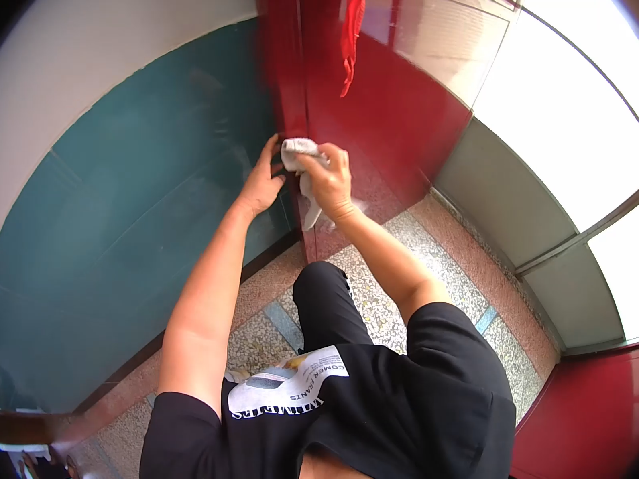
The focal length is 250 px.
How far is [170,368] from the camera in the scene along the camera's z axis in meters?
0.207

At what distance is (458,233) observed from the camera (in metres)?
1.028

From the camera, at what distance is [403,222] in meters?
1.067

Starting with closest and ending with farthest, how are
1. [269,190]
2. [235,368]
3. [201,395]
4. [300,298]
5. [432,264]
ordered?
[201,395] < [269,190] < [300,298] < [235,368] < [432,264]

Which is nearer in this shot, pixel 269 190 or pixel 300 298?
pixel 269 190

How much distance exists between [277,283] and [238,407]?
30.14 inches

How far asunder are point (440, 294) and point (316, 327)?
29.5cm

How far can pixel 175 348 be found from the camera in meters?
0.225

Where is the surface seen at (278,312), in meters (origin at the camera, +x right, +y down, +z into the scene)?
(-0.163, 0.288, 0.940)

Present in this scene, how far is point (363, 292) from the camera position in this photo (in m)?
0.950

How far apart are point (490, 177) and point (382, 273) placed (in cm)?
77.4

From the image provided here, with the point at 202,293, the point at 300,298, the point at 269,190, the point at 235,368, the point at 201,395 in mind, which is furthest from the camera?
the point at 235,368

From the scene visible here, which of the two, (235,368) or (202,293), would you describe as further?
(235,368)

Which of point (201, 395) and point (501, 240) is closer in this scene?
point (201, 395)

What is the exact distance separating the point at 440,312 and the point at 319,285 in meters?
0.302

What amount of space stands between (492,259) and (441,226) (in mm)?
312

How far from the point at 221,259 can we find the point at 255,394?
0.182 meters

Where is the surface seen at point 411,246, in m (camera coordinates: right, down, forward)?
(0.397, 0.030, 1.018)

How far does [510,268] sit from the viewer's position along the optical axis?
0.936m

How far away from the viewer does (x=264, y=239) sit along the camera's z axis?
1029mm

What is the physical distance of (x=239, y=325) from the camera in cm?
91.0

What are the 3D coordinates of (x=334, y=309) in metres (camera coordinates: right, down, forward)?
(0.032, 0.149, 0.507)

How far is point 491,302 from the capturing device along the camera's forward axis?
0.893 metres
